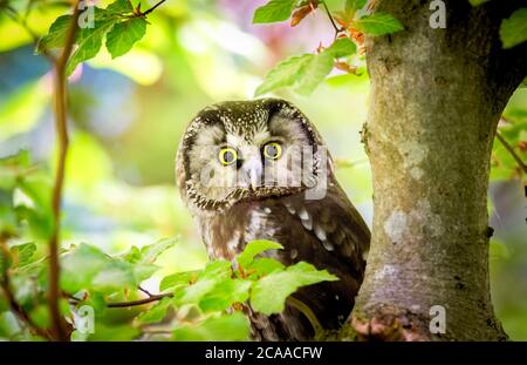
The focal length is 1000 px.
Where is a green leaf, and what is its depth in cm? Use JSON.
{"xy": [306, 69], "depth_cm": 59.1}
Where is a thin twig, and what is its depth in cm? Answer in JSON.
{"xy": [139, 301], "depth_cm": 57.2}
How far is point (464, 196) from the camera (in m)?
0.594
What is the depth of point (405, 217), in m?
0.596
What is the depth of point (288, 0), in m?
0.588
